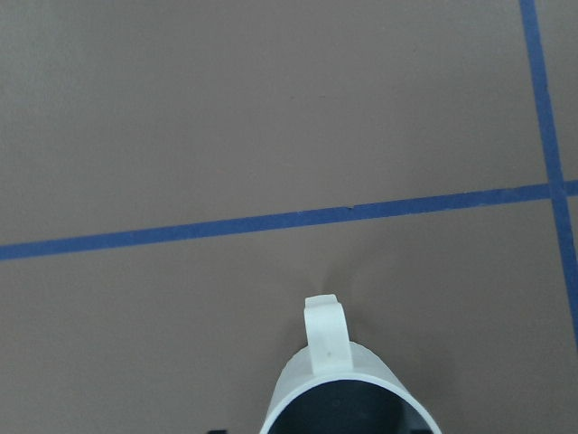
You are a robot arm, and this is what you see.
depth reading for the spot at x=123, y=112	11 in
camera depth of the spot at x=337, y=42	11 in
the spot at x=257, y=379 camera range	11 in
the spot at x=162, y=41 camera depth	11 in
the spot at x=309, y=106 depth value	11 in
viewer distance to the spot at x=185, y=64	11 in
the spot at x=153, y=306 distance to camera	11 in
